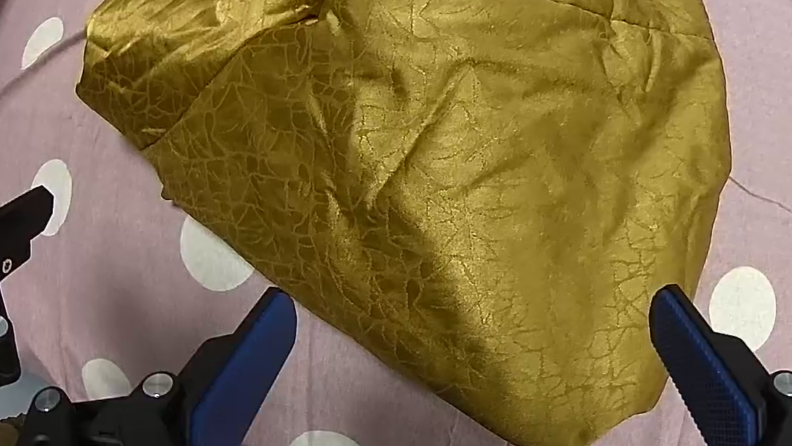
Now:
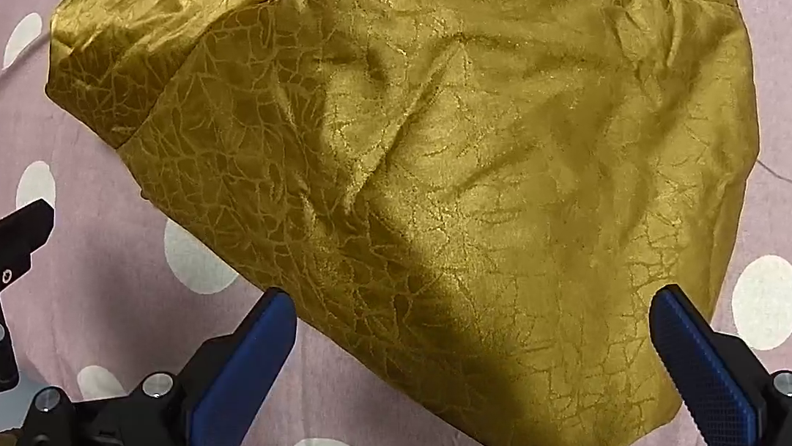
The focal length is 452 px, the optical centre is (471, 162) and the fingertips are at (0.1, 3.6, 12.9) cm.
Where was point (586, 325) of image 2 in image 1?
[574, 313]
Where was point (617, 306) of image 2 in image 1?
[601, 298]
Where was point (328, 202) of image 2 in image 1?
[352, 197]
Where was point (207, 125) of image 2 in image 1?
[240, 129]
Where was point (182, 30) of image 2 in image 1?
[219, 43]
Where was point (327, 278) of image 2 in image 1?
[346, 266]
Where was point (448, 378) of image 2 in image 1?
[452, 357]
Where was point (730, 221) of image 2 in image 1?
[704, 230]
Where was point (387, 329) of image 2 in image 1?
[398, 312]
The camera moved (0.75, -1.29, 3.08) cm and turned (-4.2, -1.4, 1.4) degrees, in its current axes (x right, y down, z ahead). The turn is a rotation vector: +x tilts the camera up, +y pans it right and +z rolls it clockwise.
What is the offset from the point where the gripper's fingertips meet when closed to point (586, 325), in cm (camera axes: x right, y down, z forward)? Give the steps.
Same point in image 1: (574, 313)
Lens distortion: small
Corrected for the turn = (574, 313) rotated by (4.2, 1.4, -1.4) degrees = (587, 275)
Shift in y = 275 - 325 = -50 px
Pixels from centre = 275 - 162 = 113 px
Depth = (focal length × move down - pixels from centre × move ahead) / shift = (452 × (-1.29) - 113 × 3.08) / (-50) = (-583.08 - 348.04) / (-50) = -931.12 / (-50) = 18.6 cm
Right of the camera ≈ 5.1 cm
Down from the camera ≈ 7.2 cm
Offset = (right, down, depth) - fingertips = (5.1, 7.2, 18.6) - (0.1, 3.6, 12.9) = (5.0, 3.6, 5.7) cm
Between the fingers? no
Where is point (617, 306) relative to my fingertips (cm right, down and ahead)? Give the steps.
Same point in image 1: (601, 298)
Lens distortion: small
Corrected for the turn = (601, 298) rotated by (4.2, 1.4, -1.4) degrees = (613, 260)
Shift in y = 260 - 306 = -46 px
Pixels from centre = 260 - 162 = 98 px
Depth = (focal length × move down - pixels from centre × move ahead) / shift = (452 × (-1.29) - 98 × 3.08) / (-46) = (-583.08 - 301.84) / (-46) = -884.92 / (-46) = 19.2 cm
Right of the camera ≈ 6.7 cm
Down from the camera ≈ 6.6 cm
Offset = (right, down, depth) - fingertips = (6.7, 6.6, 19.2) - (0.1, 3.6, 12.9) = (6.6, 3.0, 6.3) cm
Between the fingers? no
